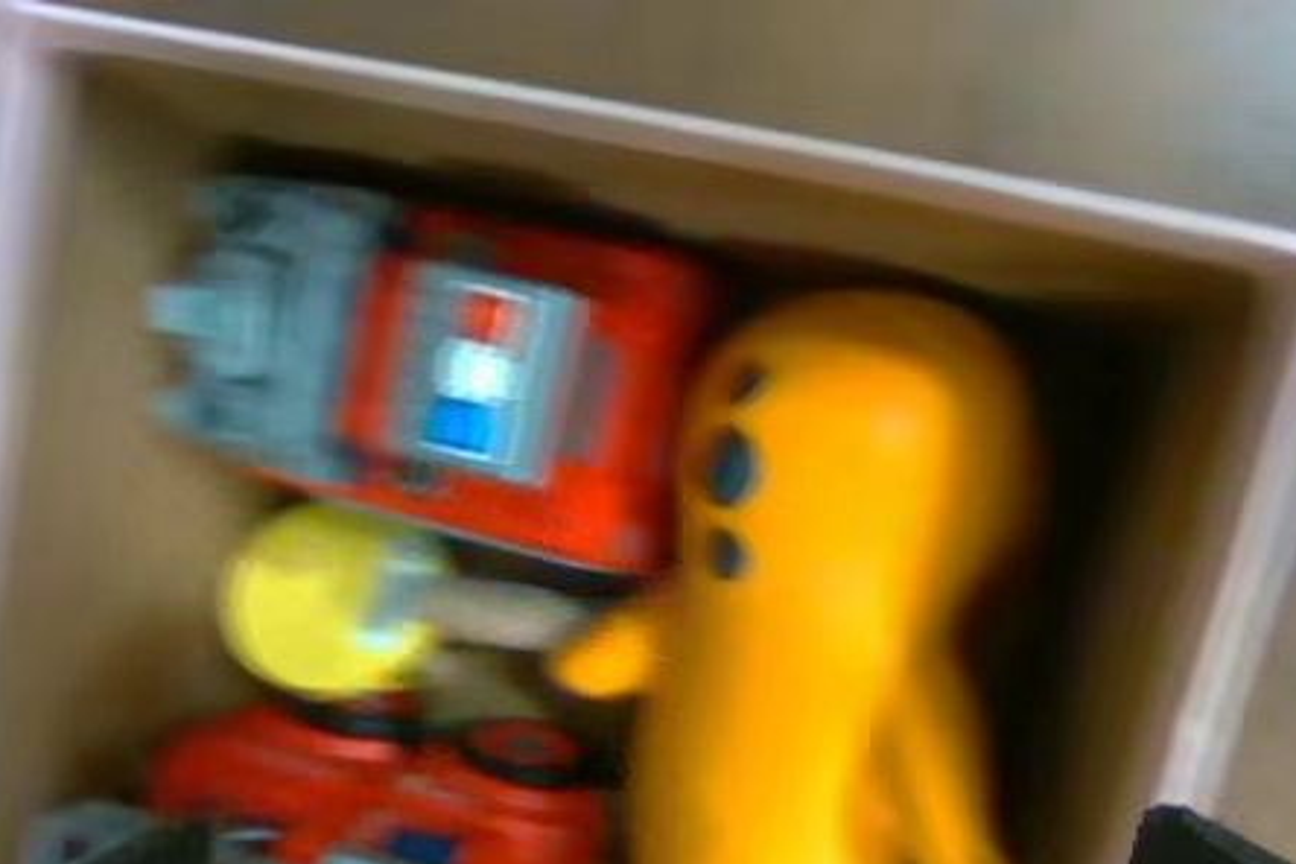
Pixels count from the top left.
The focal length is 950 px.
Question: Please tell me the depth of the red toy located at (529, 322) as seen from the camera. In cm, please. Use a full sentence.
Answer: The red toy located at (529, 322) sits 15.8cm from the camera.

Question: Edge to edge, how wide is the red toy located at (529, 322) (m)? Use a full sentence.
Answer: From the image, the width of the red toy located at (529, 322) is estimated at 0.057m.

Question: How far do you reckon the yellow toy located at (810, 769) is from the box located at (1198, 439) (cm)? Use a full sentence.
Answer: From the yellow toy located at (810, 769) to the box located at (1198, 439) it is 7.9cm.

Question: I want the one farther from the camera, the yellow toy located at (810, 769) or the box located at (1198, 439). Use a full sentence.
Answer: Of the yellow toy located at (810, 769) and the box located at (1198, 439), the more distant from the viewpoint is the yellow toy.

